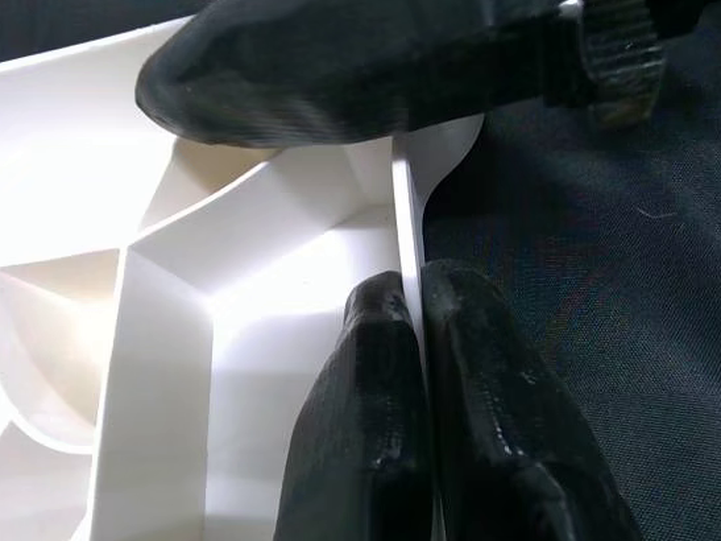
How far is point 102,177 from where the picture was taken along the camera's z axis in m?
0.176

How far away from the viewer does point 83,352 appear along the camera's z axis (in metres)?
0.135

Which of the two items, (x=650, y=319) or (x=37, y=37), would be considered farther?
(x=37, y=37)

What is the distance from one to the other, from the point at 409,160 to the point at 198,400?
8.7 cm

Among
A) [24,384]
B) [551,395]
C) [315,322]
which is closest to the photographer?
[551,395]

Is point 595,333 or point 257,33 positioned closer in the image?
point 257,33

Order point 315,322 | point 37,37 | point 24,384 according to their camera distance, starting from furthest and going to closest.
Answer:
point 37,37 > point 315,322 > point 24,384

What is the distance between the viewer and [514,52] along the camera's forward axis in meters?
0.070

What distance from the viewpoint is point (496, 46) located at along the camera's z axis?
0.069 metres

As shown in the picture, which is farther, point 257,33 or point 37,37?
point 37,37

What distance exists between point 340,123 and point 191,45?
25 millimetres

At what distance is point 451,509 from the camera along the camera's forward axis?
0.065m

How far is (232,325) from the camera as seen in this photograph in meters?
0.159

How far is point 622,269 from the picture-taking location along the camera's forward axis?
129mm

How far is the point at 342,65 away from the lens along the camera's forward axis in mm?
73

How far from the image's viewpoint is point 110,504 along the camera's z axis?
108 mm

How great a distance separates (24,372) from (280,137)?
0.083 meters

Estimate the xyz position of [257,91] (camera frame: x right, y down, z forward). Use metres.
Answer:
(-0.015, -0.027, 0.080)

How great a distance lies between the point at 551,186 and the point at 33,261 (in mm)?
139

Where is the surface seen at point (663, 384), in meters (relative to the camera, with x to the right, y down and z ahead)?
(0.068, 0.026, 0.119)

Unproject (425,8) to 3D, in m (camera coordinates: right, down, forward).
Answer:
(0.008, -0.034, 0.068)

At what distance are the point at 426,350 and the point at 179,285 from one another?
0.300 feet

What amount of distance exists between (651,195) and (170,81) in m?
0.115
